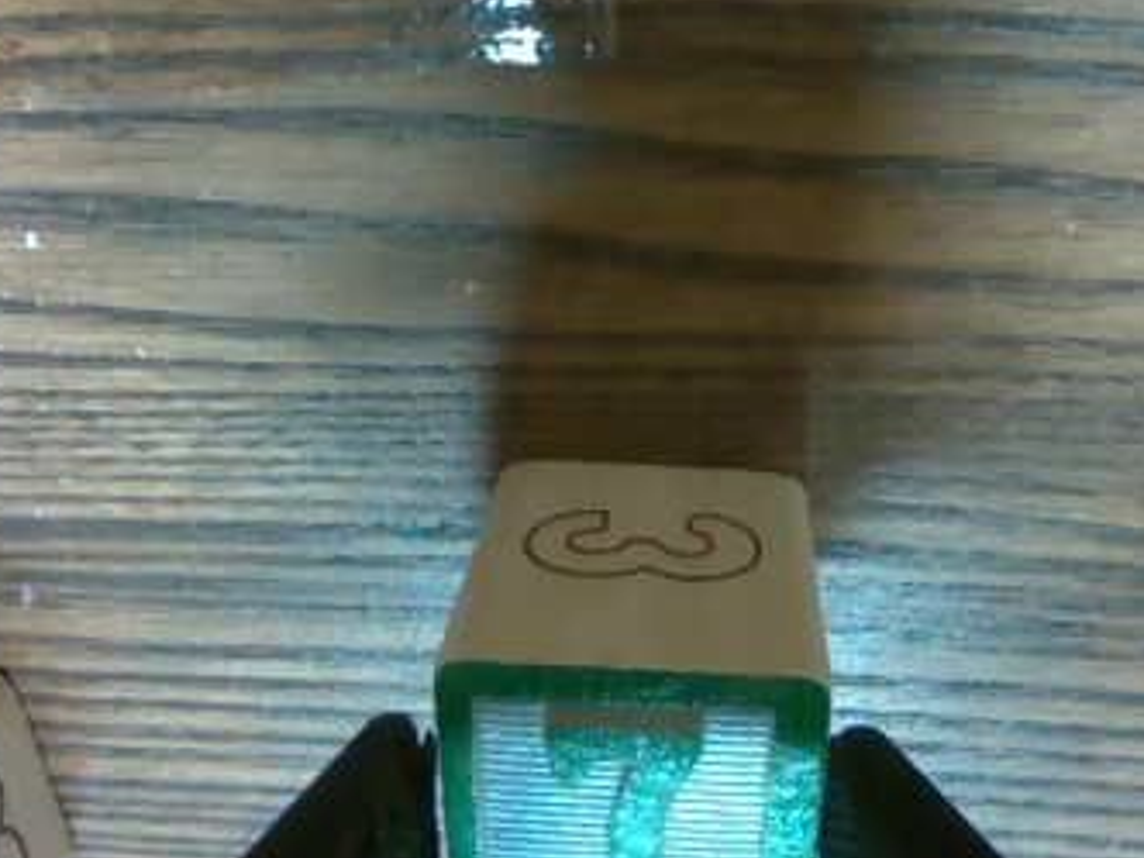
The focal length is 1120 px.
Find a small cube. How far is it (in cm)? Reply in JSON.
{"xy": [632, 670], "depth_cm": 8.1}
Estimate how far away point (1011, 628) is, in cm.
11.4
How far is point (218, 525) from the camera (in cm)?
11.4
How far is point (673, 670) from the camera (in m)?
0.081
